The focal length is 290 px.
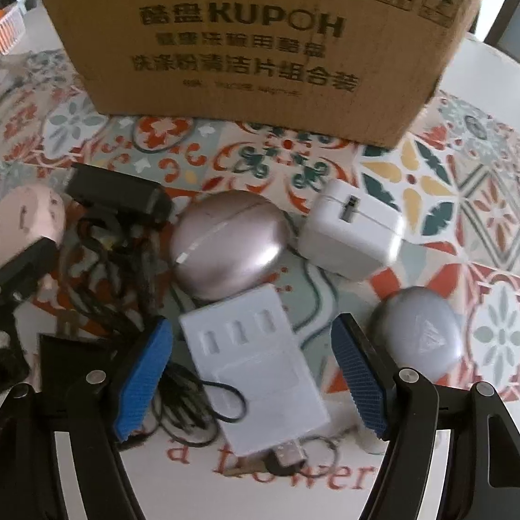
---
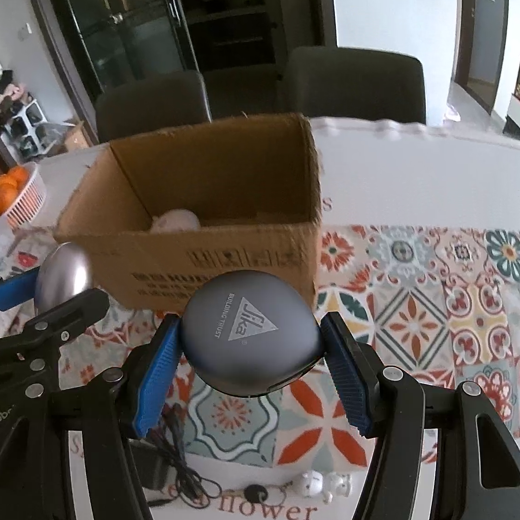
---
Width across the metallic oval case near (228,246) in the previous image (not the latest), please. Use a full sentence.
Width-wise, the metallic oval case near (228,246) in the previous image (not the latest) comes in at 0.061m.
